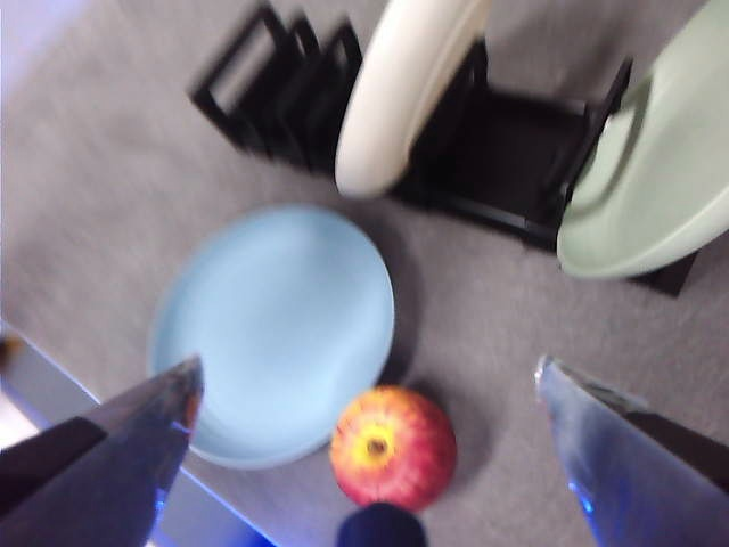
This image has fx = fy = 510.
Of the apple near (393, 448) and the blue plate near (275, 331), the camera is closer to the apple.
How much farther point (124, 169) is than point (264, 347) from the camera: 14.4 centimetres.
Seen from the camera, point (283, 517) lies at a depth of 34.9 centimetres.
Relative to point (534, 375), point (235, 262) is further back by 10.4 centimetres.
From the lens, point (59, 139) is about 60.7 centimetres away.
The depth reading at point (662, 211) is 25.8 centimetres.
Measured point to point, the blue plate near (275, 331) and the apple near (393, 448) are 15.3 centimetres apart.
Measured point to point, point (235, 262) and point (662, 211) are 31.5 centimetres apart.
